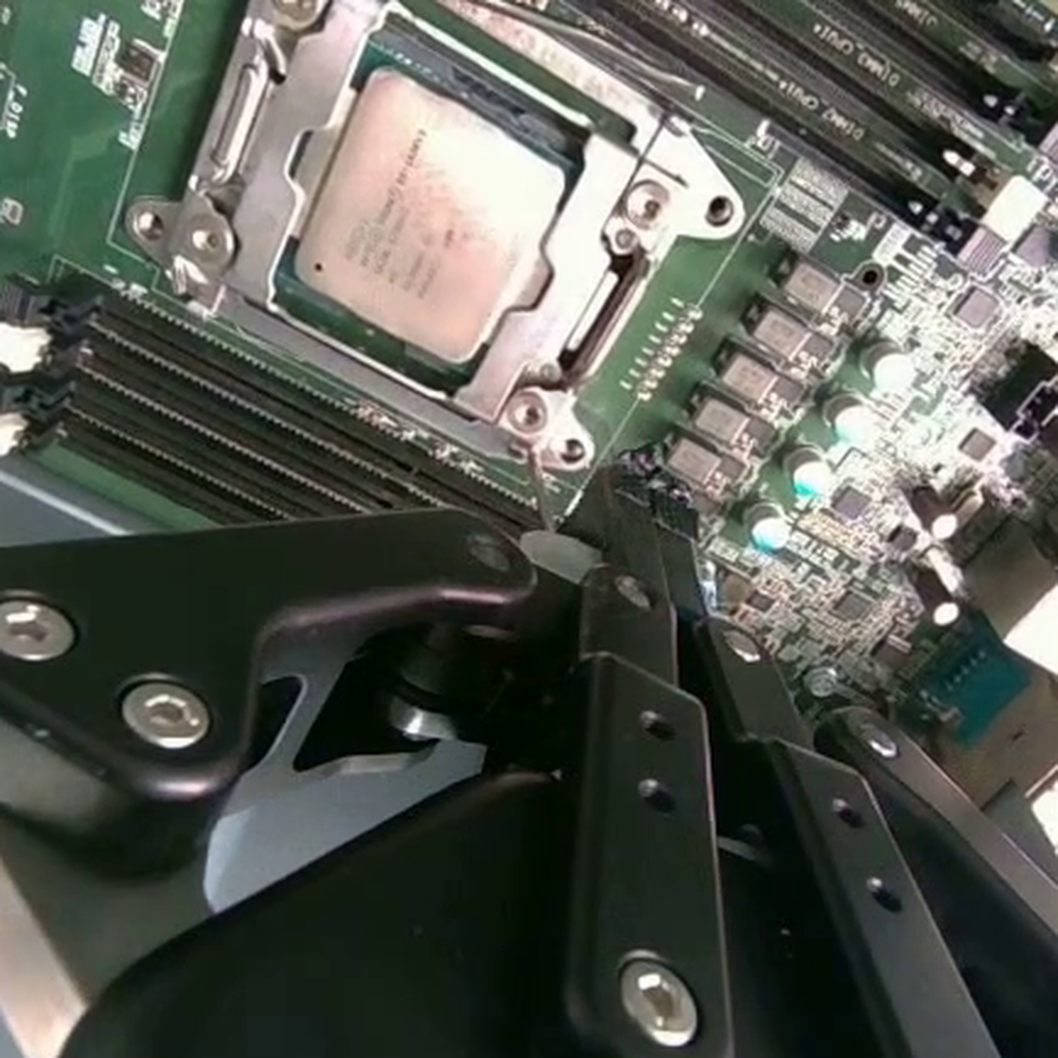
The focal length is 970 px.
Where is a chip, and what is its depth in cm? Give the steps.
Location: (431, 218)
Opposite edges: (330, 172), (540, 277)
Size in the image = √((540 - 330)² + (277 - 172)²) = 235 px
Real size ≈ 4.2 cm
Depth = focal length × real size / size in the image = 970 × 4.2 / 235 = 17.3 cm
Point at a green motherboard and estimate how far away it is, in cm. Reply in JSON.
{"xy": [807, 353], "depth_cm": 19.4}
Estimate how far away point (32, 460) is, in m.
0.212
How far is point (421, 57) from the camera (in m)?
0.167
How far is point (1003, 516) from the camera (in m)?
0.210
